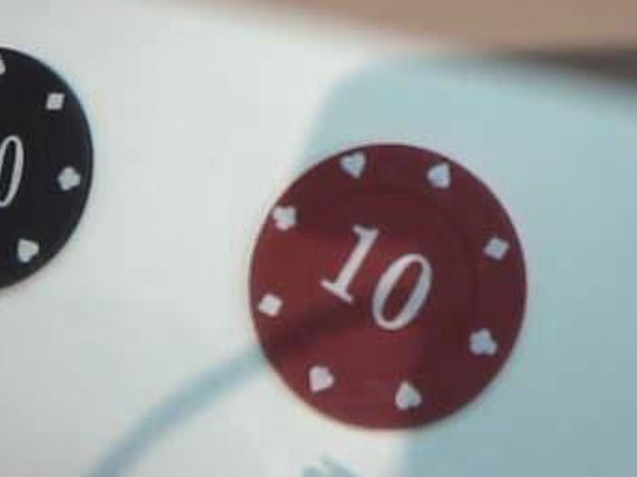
3D distance between the spot at <611, 107> and the spot at <390, 164>: 3 cm
est. distance the spot at <397, 241> to the spot at <97, 455>: 5 cm
distance between the chip at <388, 284> and the spot at <470, 136>: 2 cm
the chip at <388, 284> depth value: 12 cm
the spot at <323, 8> range from camera: 12 cm
estimated depth of the spot at <280, 122>: 12 cm
